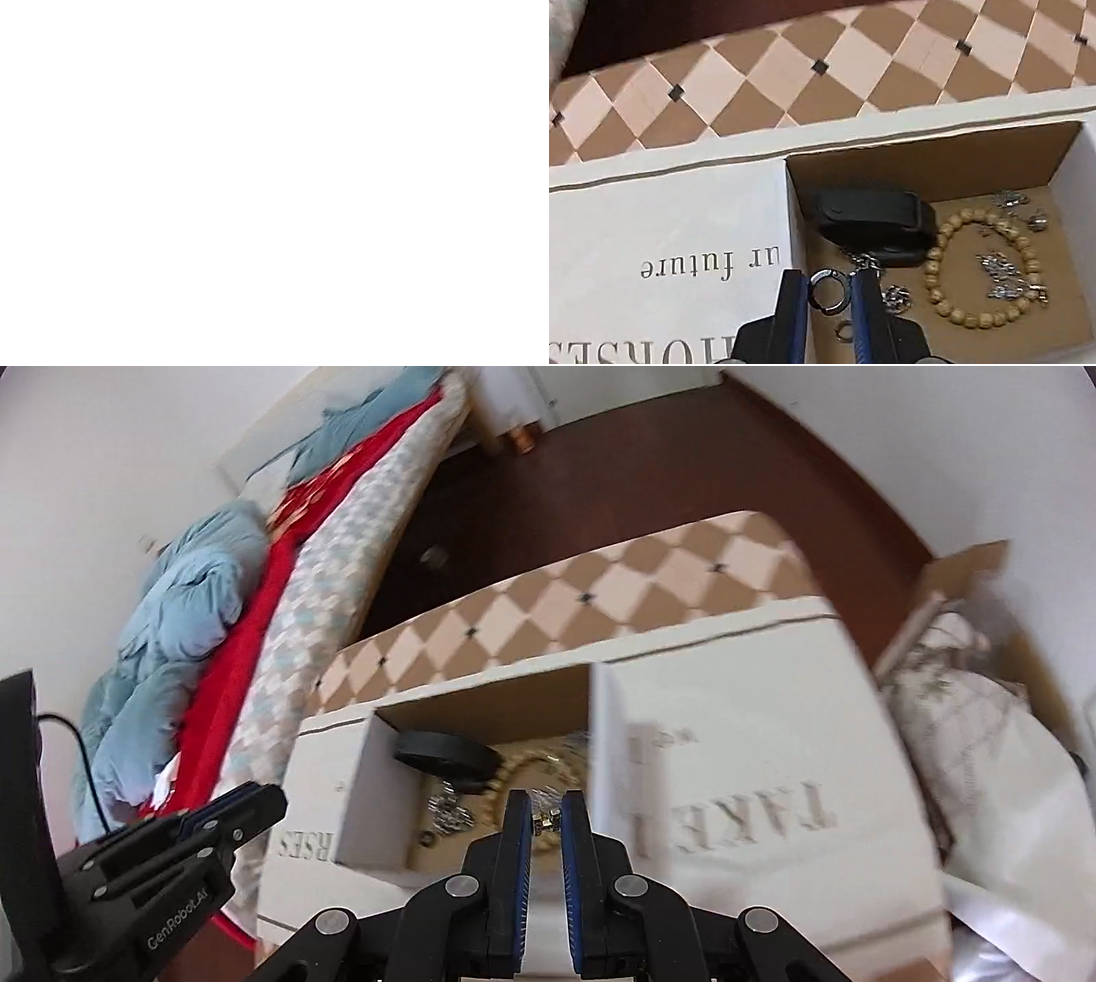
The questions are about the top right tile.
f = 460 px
(1) Longest side of the black wristband at x=871, y=212 — how long? Answer in cm. Round it. Number only.
Solution: 7
(2) Between the table cloth at x=643, y=310 and the black wristband at x=871, y=212, what's the distance? Answer in cm. Round it. Number only.
Solution: 16
